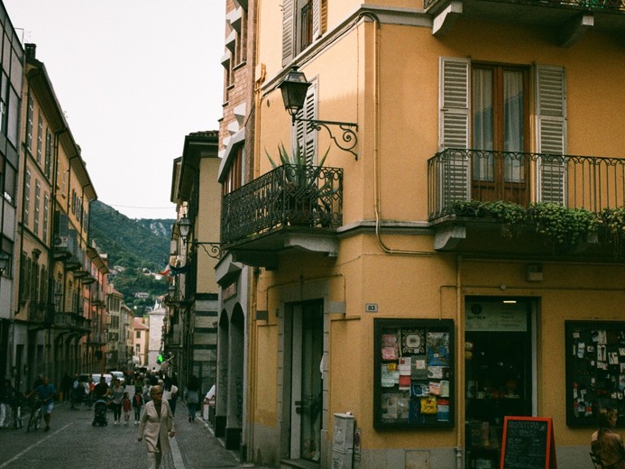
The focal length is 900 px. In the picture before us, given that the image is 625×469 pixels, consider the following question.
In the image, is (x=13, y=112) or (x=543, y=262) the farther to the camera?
(x=13, y=112)

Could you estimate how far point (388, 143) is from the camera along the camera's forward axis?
46.8 ft

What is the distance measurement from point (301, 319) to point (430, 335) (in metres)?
3.69

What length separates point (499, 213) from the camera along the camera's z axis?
13.4 meters

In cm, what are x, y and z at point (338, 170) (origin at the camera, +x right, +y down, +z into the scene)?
(44, -106, 1493)

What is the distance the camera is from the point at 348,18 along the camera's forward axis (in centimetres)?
1475

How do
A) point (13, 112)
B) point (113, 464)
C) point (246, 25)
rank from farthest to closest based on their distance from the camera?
point (13, 112) → point (246, 25) → point (113, 464)

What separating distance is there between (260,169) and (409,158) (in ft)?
18.3

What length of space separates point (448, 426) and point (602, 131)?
558 cm

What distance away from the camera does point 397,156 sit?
14268 millimetres

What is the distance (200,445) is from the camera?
76.1 ft

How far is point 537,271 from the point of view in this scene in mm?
14444

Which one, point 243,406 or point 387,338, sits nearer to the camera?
point 387,338

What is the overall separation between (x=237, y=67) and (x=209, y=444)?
976 centimetres

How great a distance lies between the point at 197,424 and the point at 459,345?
64.0ft

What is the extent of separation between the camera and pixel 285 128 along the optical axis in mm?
17990

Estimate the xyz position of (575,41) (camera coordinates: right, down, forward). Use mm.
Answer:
(4307, -3165, 14547)

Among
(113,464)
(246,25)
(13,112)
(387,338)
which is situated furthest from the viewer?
(13,112)

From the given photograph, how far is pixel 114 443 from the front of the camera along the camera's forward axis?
965 inches

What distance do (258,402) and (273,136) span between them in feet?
18.1

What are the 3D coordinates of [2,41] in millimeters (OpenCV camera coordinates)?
(-11457, -7151, 33649)

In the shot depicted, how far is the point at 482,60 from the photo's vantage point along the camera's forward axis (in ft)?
48.2

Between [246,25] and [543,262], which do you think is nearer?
[543,262]
